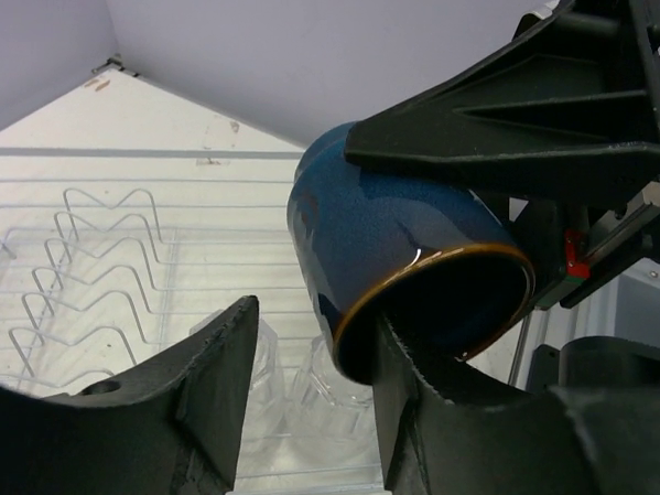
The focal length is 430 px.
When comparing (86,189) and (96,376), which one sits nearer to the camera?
(96,376)

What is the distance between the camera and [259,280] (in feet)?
1.542

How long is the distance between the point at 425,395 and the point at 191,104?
0.668 metres

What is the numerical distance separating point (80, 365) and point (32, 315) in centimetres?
7.8

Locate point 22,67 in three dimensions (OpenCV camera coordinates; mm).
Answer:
(-421, -246, 590)

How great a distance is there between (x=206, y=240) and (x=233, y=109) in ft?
0.939

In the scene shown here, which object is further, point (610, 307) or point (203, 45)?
point (203, 45)

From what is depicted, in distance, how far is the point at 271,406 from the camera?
38.7 centimetres

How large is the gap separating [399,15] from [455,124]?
41.9 centimetres

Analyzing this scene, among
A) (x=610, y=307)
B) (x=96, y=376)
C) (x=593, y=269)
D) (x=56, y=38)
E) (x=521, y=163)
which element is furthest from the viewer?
(x=56, y=38)

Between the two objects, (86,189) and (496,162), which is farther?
(86,189)

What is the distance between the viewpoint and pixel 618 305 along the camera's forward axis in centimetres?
49.6

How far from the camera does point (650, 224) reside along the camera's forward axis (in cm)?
12.4

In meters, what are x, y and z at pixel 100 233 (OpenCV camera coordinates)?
(-0.259, -0.016, 0.485)

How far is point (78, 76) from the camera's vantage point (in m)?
0.670

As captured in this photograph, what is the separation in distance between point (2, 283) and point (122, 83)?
0.370 meters

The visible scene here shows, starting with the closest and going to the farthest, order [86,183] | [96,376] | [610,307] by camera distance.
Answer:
1. [96,376]
2. [610,307]
3. [86,183]

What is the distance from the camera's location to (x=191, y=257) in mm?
479

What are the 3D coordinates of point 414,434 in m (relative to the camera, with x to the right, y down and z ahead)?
(0.014, 0.031, 0.071)

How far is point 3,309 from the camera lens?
41.5cm

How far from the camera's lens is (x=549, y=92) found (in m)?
0.131

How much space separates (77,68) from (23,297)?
0.414 meters

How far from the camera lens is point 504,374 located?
0.433 metres
